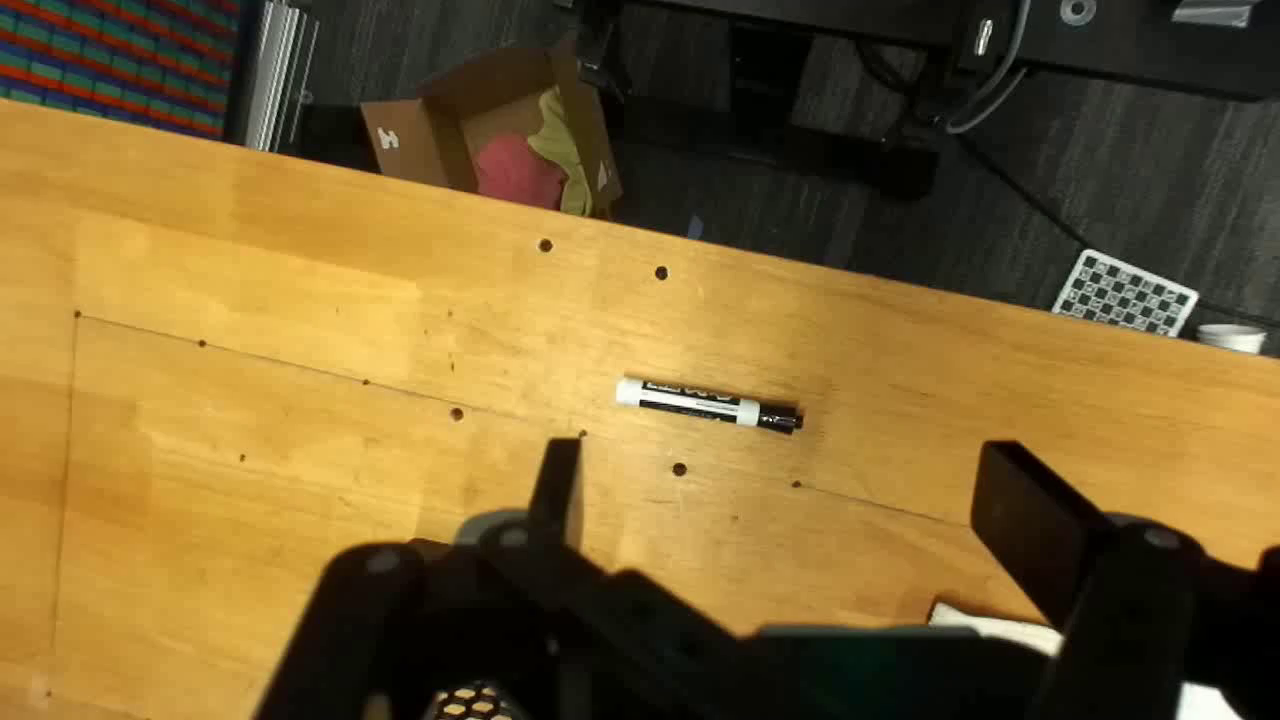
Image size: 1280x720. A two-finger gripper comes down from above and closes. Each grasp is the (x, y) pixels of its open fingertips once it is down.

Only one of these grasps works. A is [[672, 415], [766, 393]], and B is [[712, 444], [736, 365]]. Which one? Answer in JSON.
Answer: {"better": "B", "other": "slips"}

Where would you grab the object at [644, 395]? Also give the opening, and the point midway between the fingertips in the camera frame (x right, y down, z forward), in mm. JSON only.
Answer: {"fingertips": [[704, 431], [714, 375]], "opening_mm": 38, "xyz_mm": [44, 26, 481]}

